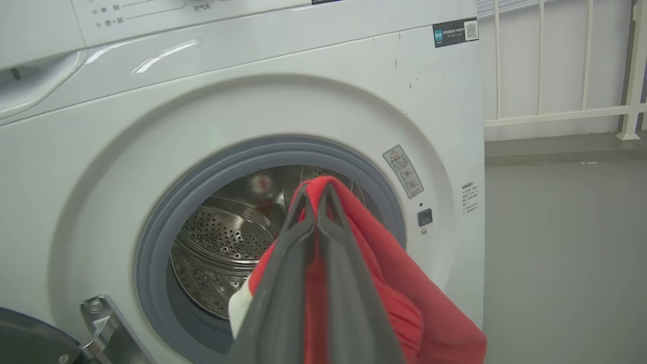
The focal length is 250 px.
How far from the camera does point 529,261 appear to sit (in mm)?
802

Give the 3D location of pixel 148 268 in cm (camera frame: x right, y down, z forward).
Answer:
(-19.0, 10.1, 27.0)

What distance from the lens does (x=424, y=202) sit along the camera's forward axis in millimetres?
358

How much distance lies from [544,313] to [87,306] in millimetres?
956

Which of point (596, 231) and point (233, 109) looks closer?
point (233, 109)

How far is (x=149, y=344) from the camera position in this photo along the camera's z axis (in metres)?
0.295

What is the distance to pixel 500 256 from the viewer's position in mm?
855

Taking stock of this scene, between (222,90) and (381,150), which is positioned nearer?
(222,90)

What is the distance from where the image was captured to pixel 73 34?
0.607ft

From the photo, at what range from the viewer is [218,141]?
25.4 centimetres

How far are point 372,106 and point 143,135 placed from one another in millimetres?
235

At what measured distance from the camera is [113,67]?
198 mm

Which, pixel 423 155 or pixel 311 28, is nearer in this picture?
pixel 311 28

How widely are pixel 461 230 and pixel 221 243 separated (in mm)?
589

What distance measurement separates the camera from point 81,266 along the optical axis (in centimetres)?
24.8

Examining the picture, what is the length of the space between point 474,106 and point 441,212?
152mm

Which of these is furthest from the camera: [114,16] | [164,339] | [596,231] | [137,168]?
[596,231]

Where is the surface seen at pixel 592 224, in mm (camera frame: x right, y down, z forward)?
(984, 177, 866)

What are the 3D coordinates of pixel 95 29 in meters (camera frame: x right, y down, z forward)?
(-0.179, -0.117, 0.189)

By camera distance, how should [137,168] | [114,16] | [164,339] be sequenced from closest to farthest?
[114,16] < [137,168] < [164,339]

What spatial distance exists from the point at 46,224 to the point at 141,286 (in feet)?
0.355

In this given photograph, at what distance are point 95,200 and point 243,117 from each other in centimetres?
16.4

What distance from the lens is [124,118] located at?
0.692 ft
